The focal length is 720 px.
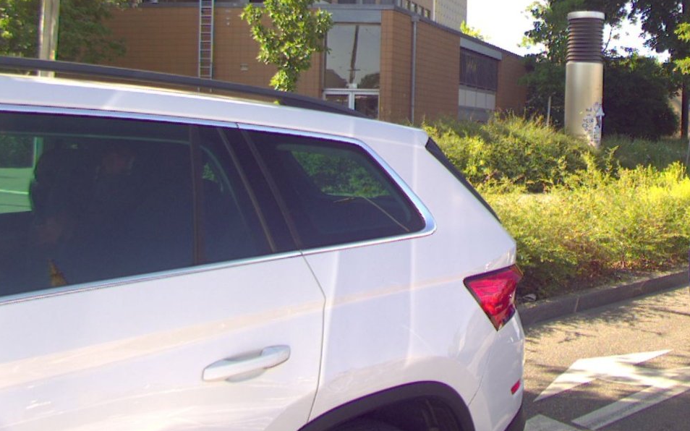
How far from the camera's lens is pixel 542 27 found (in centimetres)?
2173

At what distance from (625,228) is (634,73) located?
36570mm

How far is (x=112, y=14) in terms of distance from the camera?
22146 millimetres

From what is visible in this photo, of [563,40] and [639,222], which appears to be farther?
[563,40]

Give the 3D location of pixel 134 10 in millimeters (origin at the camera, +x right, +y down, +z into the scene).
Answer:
(-7293, -6952, 25613)

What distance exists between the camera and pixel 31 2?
20.8m

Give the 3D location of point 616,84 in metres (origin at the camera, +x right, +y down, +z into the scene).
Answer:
(15.36, -7.05, 38.61)

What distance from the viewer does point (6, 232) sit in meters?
2.89

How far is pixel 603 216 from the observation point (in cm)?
755

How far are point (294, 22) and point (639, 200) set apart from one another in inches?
431

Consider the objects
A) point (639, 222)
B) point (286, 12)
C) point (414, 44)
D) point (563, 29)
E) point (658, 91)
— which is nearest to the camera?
point (639, 222)

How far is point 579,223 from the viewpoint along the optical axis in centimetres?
702

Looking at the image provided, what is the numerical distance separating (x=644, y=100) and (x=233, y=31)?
25.7m

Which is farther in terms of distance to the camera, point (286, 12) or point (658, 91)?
point (658, 91)

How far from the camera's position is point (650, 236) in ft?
24.8

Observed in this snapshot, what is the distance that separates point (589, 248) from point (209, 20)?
20.0 meters

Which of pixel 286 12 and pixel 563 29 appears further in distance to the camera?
pixel 563 29

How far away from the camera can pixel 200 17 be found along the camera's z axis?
24.5 meters

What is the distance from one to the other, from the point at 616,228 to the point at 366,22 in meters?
17.1

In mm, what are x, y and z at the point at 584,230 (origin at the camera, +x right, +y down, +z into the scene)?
(2257, 139, 6589)

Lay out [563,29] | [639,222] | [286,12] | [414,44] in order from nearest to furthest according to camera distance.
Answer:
[639,222] < [286,12] < [563,29] < [414,44]

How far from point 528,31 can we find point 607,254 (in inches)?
633

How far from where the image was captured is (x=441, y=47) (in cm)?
2615
